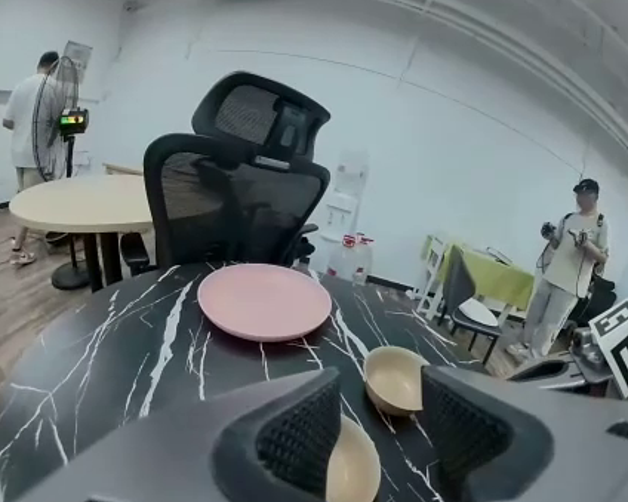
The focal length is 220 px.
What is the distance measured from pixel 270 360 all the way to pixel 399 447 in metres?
0.214

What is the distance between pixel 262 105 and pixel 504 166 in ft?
8.125

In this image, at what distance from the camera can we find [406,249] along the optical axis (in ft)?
7.192

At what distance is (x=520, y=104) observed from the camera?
1.486 meters

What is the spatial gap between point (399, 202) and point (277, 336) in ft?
6.774

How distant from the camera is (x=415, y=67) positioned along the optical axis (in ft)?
5.657

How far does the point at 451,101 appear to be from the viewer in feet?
5.625

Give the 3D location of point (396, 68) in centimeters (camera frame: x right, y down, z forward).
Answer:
(69.6, -183.8, 178.1)

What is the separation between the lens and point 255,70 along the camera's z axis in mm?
2121

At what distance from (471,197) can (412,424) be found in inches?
92.80

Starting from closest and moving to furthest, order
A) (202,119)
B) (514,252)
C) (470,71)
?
(202,119)
(470,71)
(514,252)

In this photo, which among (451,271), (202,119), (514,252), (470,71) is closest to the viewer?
(202,119)

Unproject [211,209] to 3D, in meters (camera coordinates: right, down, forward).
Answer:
(-0.262, -0.104, 0.570)

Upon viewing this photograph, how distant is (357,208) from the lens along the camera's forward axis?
2.129 m

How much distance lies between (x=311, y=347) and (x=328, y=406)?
29.7 centimetres

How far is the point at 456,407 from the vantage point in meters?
0.055

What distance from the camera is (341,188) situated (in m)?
2.062

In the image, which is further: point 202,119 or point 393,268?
point 393,268

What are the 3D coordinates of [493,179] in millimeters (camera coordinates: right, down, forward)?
(1812, -789, 1776)

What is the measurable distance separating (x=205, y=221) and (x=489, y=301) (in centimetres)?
229.5

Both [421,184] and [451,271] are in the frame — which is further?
[421,184]

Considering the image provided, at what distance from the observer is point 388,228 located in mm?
2179

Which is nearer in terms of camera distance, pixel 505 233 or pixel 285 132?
pixel 285 132
